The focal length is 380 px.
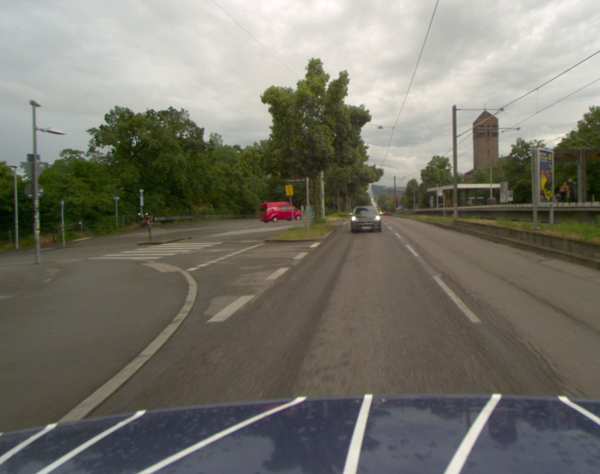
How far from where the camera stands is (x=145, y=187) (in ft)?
142

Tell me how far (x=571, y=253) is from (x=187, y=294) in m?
8.78

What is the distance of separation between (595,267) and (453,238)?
8.83 metres

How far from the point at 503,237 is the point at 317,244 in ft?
24.4

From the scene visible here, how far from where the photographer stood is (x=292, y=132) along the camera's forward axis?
2674cm

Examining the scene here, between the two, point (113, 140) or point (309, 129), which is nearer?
point (309, 129)

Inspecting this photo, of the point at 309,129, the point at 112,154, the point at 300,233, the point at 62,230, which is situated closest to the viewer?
the point at 300,233

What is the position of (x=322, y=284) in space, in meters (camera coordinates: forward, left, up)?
(8.23, -0.53, -1.00)

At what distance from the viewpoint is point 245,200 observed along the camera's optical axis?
6970 centimetres

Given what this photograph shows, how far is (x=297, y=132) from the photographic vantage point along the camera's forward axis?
2455 centimetres

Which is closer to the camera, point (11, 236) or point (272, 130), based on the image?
point (272, 130)

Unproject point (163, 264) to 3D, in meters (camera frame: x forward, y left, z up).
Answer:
(14.04, 4.41, -0.85)

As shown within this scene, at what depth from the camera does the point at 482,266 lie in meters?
8.70

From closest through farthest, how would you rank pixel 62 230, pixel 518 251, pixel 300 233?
pixel 518 251, pixel 300 233, pixel 62 230

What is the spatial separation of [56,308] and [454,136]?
21.4 meters

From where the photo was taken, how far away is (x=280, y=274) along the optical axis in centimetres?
980

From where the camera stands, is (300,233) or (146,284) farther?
(300,233)

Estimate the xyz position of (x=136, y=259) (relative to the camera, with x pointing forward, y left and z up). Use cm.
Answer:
(1646, 617, -78)

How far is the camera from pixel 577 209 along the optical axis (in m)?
15.9

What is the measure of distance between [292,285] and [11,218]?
3226 cm

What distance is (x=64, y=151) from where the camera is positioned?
58777 millimetres

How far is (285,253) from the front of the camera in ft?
45.3

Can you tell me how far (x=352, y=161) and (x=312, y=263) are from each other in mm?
17428
